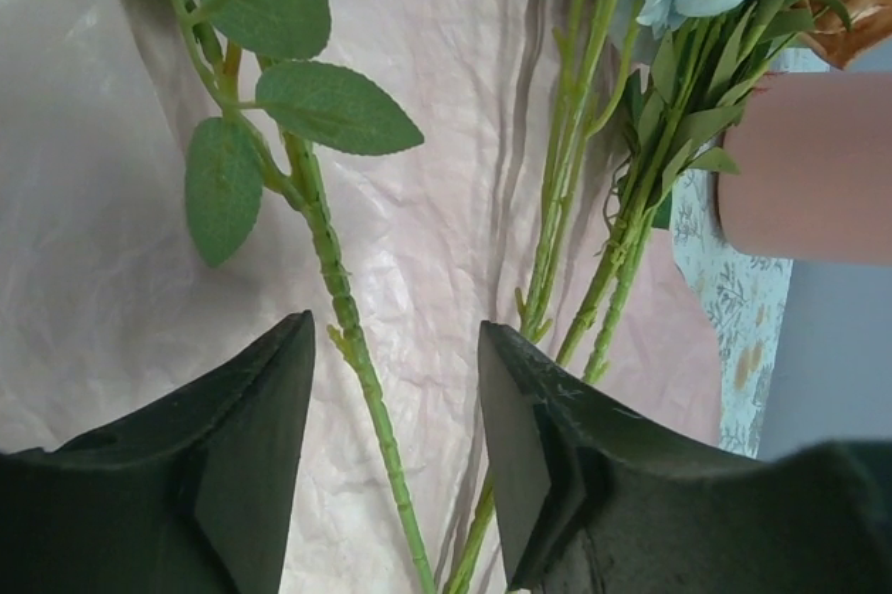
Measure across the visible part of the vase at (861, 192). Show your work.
Actual span ≈ 11.2 cm
Edges: (861, 73), (861, 262)
Apparent span = 262 - 73 = 189 px
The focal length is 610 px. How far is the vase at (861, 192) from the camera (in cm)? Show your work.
Depth = focal length * actual span / apparent span = 610 * 11.2 / 189 = 36.1 cm
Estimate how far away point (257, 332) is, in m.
0.156
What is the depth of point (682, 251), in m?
0.378
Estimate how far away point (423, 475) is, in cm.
21.3
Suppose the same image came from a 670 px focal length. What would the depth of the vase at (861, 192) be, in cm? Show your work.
Depth = focal length * actual span / apparent span = 670 * 11.2 / 189 = 39.7 cm
